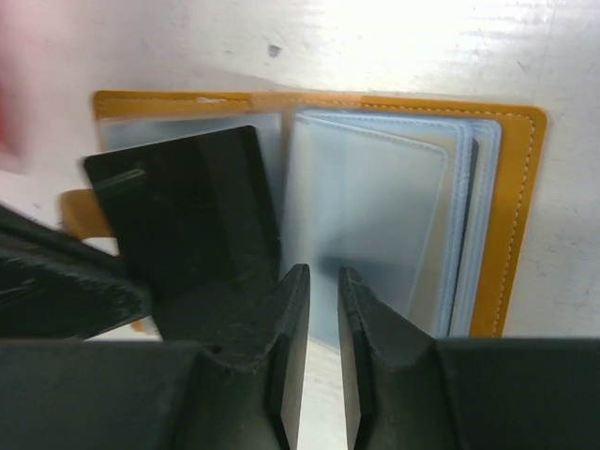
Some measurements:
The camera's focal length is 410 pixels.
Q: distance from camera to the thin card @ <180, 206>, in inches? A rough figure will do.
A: The camera is 5 inches from the thin card @ <180, 206>.
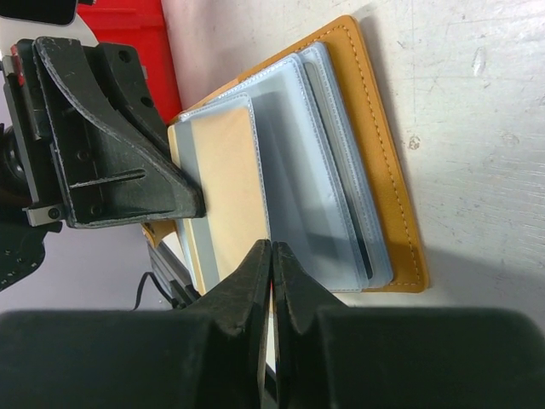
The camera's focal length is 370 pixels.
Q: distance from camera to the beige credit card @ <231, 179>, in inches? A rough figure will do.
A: The camera is 6 inches from the beige credit card @ <231, 179>.
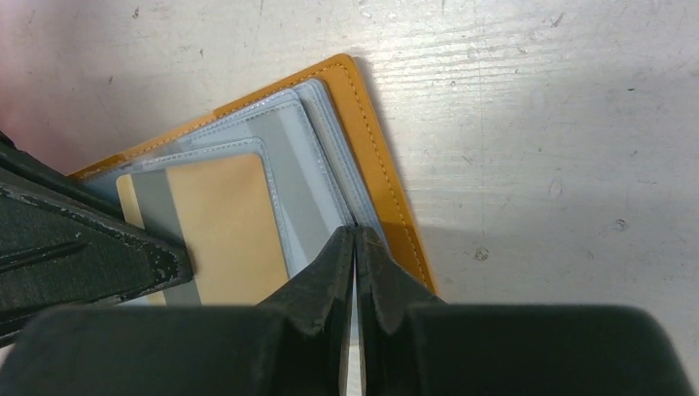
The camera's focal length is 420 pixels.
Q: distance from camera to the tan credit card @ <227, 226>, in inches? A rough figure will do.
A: The camera is 6 inches from the tan credit card @ <227, 226>.
